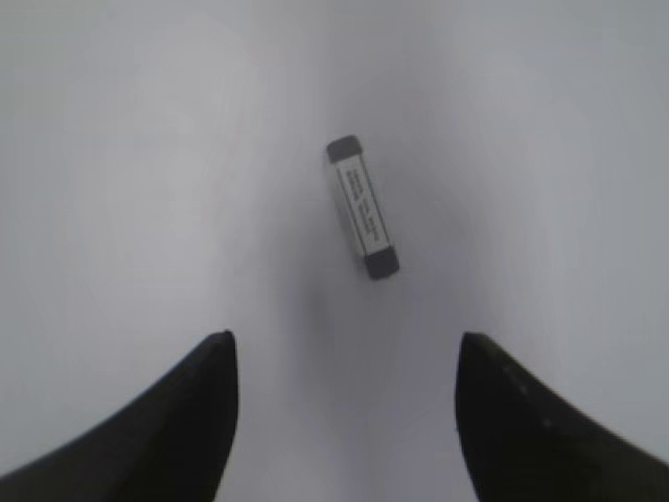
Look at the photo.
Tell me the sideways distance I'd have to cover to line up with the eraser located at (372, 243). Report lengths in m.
right 0.014 m
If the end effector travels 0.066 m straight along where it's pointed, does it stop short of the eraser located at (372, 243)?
yes
